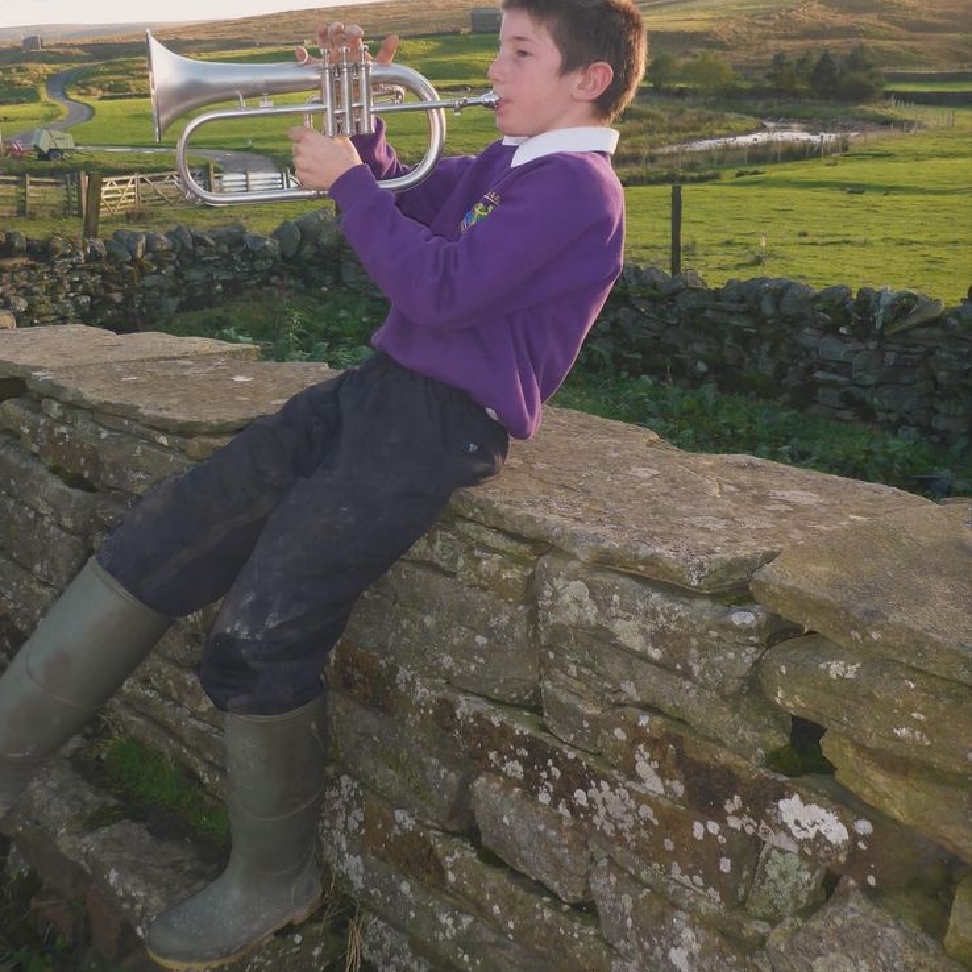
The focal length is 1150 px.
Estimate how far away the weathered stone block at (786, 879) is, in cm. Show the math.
Edge pixels: (795, 852), (771, 925)
True size ≈ 14.8 cm
Size in the image = √((795 − 771)² + (925 − 852)²) = 77 px
Depth = focal length × true size / size in the image = 1150 × 14.8 / 77 = 221.0 cm
